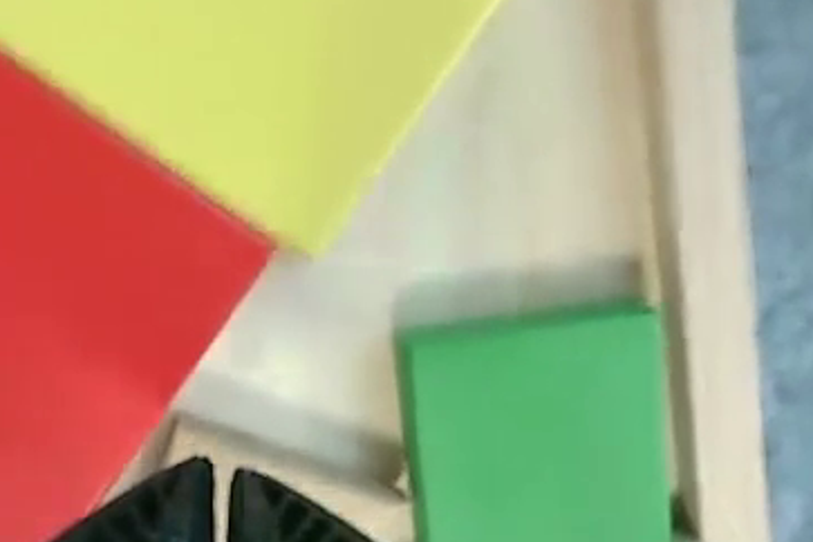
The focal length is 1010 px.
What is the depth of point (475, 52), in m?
0.135
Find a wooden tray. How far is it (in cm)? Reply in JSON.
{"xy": [704, 166], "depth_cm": 13.4}
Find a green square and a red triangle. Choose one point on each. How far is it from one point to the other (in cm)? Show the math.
Green square: pixel (536, 437), depth ≈ 13.8 cm
Red triangle: pixel (34, 314), depth ≈ 13.1 cm
Offset in the image plane ≈ 6.9 cm
Depth offset = 13.8 - 13.1 = 0.7 cm
Straight-line distance = √(offset in the image plane² + depth offset²) = √(6.9² + 0.7²) = 6.9 cm
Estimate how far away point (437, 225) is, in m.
0.139
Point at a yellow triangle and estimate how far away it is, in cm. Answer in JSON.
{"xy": [269, 1], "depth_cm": 12.5}
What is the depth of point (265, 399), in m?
0.143
